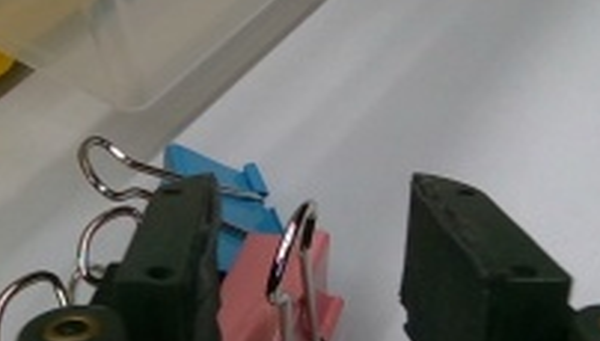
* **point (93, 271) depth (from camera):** 158 mm.
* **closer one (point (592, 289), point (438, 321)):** Point (438, 321).
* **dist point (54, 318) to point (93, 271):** 90 mm.
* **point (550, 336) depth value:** 76 mm.
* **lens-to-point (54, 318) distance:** 72 mm.
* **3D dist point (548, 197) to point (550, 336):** 97 mm.
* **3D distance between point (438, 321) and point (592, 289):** 74 mm.
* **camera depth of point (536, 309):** 75 mm.
